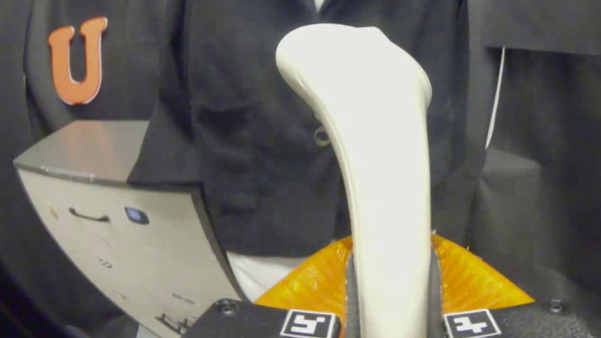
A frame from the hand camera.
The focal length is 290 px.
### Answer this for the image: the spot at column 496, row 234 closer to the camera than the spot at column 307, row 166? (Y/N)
N

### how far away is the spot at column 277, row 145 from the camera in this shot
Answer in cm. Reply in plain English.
I'd say 35.4 cm.

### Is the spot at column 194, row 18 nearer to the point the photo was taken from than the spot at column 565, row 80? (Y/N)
Y

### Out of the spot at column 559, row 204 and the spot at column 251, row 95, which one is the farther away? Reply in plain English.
The spot at column 559, row 204, I'd say.

